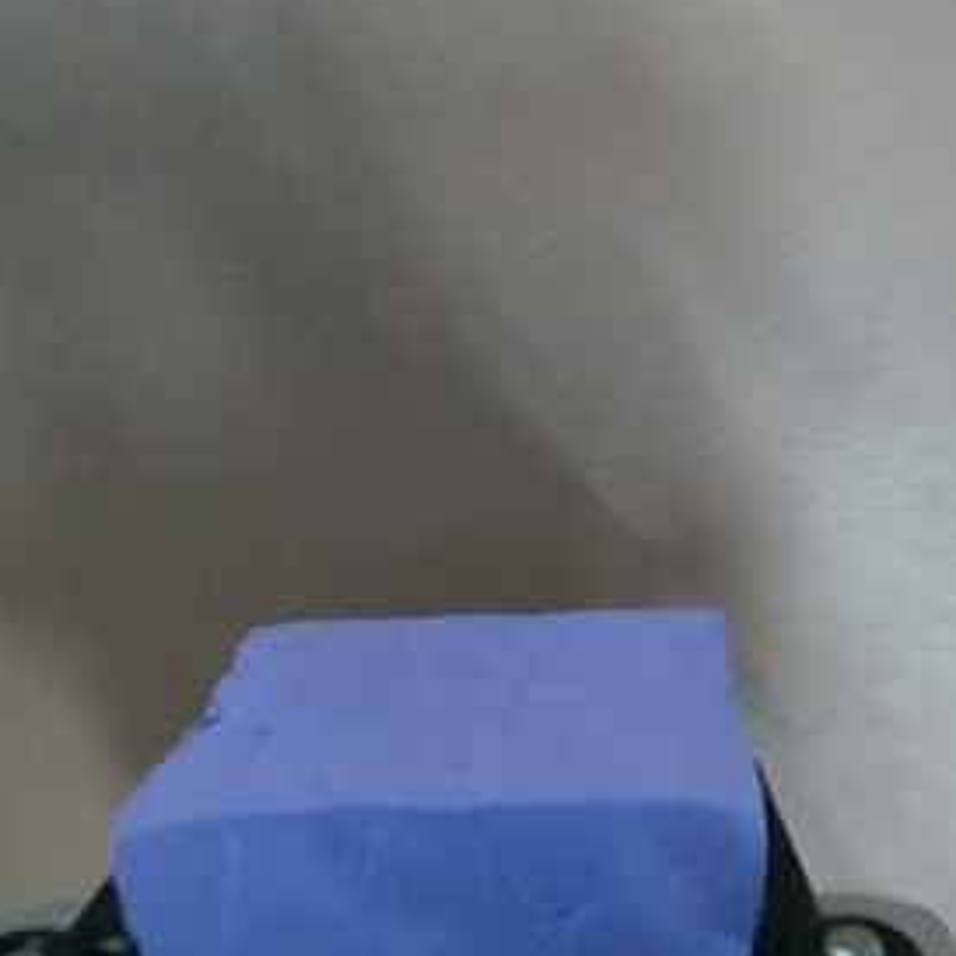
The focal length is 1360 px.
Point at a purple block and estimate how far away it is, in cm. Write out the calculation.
Position in the image: (442, 866)
Endpoints: (125, 899), (762, 879)
Size in pixels = √((762 - 125)² + (899 - 879)²) = 637 px
Physical size ≈ 5.5 cm
Distance from the camera = focal length × physical size / size in pixels = 1360 × 5.5 / 637 = 11.7 cm
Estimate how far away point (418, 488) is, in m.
0.189
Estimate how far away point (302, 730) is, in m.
0.132
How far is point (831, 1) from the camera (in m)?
0.185
